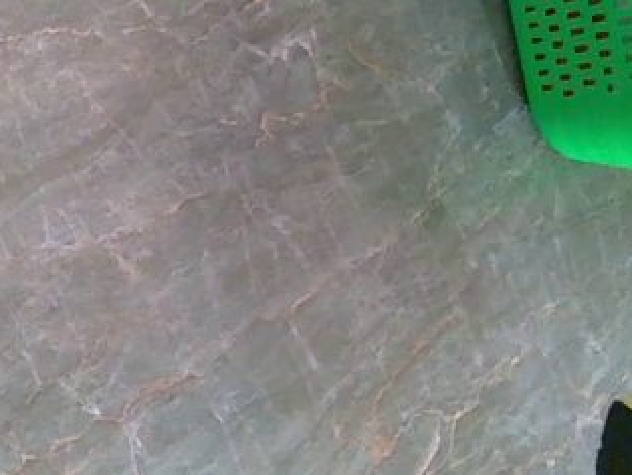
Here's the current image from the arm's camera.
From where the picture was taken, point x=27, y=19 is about 24.1 cm away.
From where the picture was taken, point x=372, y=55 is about 33.2 cm away.
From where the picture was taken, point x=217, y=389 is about 28.8 cm away.
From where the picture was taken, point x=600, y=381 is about 42.6 cm away.
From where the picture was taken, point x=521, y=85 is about 39.0 cm away.
